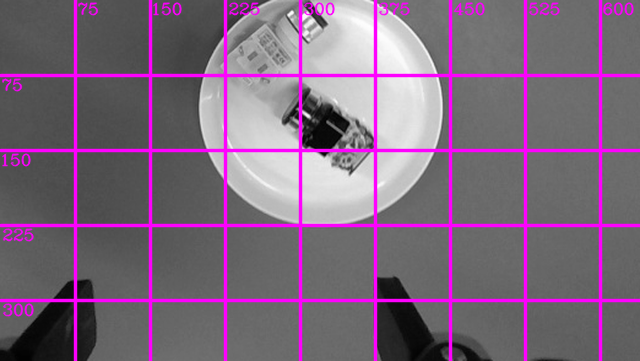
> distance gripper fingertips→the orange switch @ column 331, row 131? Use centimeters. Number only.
20.3
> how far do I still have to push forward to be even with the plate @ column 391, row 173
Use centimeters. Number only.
21.4
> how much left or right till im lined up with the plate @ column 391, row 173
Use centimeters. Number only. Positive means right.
11.4
